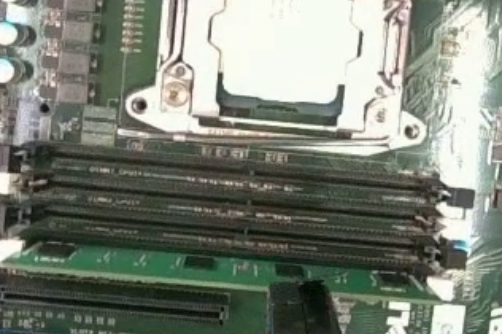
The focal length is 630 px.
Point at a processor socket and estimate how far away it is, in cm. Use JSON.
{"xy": [283, 42], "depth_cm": 20.8}
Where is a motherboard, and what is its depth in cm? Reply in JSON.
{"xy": [220, 31], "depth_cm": 20.8}
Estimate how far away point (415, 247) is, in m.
0.214
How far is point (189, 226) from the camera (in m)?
0.215
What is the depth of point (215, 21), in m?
0.208
